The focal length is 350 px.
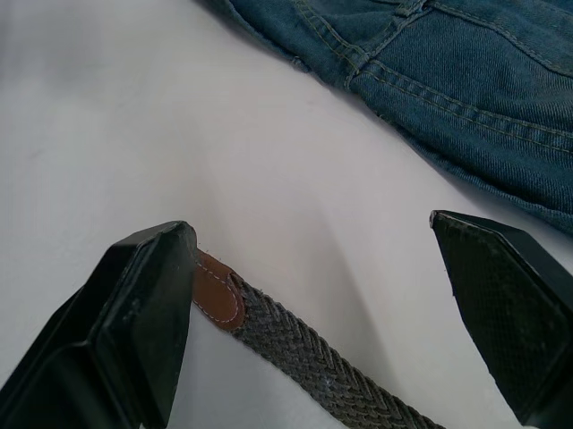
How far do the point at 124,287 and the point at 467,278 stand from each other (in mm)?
75

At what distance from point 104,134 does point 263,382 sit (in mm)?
166

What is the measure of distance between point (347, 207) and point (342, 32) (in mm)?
126

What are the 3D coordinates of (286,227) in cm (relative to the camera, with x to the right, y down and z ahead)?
(0.0, 1.0, 17.0)

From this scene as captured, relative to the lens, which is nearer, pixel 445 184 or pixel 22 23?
pixel 445 184

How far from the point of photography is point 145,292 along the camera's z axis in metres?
0.063

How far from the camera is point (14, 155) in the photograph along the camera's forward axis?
0.200 meters

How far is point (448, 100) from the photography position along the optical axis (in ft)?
0.630

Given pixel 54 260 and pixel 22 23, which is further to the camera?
pixel 22 23

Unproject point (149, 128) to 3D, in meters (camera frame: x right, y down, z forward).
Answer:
(-0.081, -0.048, 0.207)

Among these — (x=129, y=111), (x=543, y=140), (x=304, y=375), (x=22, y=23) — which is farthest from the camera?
(x=22, y=23)

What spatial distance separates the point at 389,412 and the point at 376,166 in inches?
4.76

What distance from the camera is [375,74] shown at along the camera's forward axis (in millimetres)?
209

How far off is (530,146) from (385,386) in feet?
0.451

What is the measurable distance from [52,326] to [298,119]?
0.586 feet

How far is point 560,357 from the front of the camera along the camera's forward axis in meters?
0.055

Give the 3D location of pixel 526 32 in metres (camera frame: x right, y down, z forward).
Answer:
(0.144, -0.104, 0.203)

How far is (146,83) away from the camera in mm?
230

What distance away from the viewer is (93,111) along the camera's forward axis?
0.217m

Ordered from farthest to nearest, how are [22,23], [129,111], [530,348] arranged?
[22,23], [129,111], [530,348]

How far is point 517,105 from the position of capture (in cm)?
18.3

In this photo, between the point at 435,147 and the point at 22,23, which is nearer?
the point at 435,147

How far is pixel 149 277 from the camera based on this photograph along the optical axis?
0.215ft
